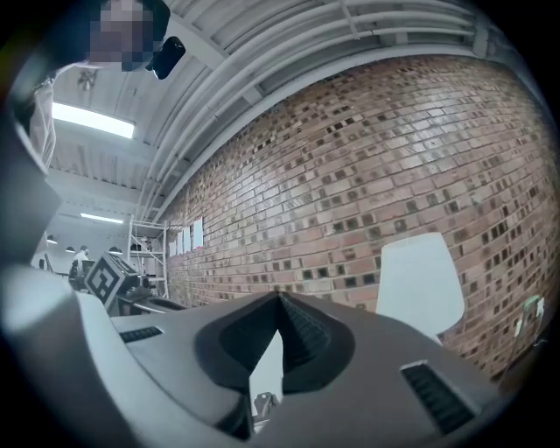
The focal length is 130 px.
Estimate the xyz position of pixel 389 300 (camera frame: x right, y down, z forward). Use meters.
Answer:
(0.224, 0.159, 0.197)

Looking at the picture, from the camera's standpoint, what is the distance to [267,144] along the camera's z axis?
2.792ft

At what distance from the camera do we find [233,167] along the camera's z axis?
1017 millimetres

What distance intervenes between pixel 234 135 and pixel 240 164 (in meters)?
0.444

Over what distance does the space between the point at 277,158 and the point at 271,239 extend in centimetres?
49.9

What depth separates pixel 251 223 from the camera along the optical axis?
2.657ft

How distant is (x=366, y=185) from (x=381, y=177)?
76 millimetres

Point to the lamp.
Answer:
[94,122]

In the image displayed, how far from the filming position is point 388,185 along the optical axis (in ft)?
1.473

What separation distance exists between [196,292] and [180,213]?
3.499 feet

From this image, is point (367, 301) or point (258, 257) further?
point (258, 257)

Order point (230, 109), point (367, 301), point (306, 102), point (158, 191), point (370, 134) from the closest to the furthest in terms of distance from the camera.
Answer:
point (367, 301) → point (370, 134) → point (306, 102) → point (230, 109) → point (158, 191)

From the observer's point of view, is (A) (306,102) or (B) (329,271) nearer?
(B) (329,271)

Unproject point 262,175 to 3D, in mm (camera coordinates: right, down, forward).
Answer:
(-114, -308, 828)

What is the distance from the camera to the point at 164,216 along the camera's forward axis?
2104 mm

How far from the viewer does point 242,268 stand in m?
0.794

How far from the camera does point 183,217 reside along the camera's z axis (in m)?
1.445

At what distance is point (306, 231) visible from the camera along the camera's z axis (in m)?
0.619
